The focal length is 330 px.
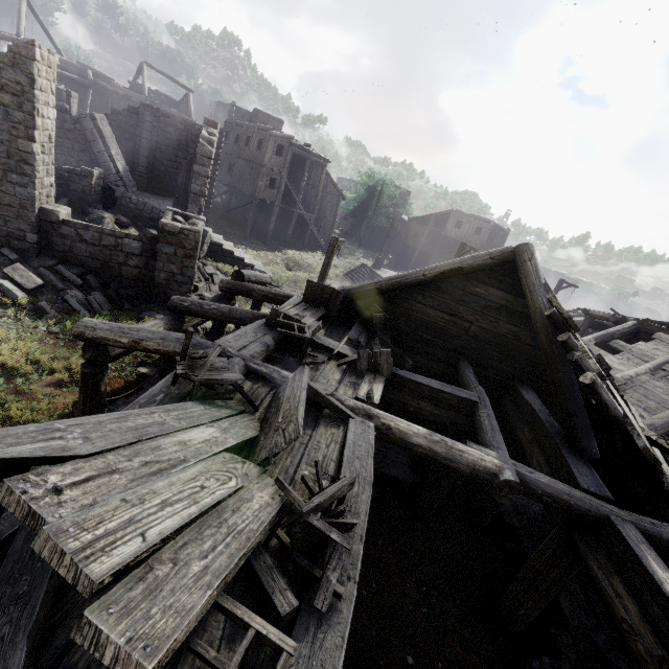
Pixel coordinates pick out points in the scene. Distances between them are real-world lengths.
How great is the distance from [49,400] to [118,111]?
26.6m

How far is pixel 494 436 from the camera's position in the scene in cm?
571

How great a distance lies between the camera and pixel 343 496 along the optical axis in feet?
9.87

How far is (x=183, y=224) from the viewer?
12.2 meters

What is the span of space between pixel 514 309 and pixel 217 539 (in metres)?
8.63

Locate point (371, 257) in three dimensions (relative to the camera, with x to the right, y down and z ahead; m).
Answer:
(5.18, -10.72, 46.66)

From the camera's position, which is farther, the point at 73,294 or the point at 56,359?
the point at 73,294

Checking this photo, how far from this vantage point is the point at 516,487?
4.79 meters

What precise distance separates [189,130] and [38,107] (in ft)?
64.2

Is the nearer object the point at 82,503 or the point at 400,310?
the point at 82,503

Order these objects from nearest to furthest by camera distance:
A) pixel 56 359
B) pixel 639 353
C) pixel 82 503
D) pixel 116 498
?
pixel 82 503 < pixel 116 498 < pixel 56 359 < pixel 639 353

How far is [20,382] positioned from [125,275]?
5878mm

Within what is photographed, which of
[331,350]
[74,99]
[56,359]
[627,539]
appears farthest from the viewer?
[74,99]

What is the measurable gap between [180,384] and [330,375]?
2.74 metres

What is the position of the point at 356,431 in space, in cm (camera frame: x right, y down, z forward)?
(31, 133, 462)

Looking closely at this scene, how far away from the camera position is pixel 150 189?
2708 cm

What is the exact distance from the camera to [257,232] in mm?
34438

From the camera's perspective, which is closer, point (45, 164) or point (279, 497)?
point (279, 497)

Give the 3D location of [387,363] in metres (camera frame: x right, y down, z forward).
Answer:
(1.03, 0.56, 6.53)

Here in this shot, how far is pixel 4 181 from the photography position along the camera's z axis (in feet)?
32.1

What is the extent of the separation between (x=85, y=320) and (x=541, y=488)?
306 inches

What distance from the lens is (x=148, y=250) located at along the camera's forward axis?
11.9 metres

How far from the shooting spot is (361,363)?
651cm
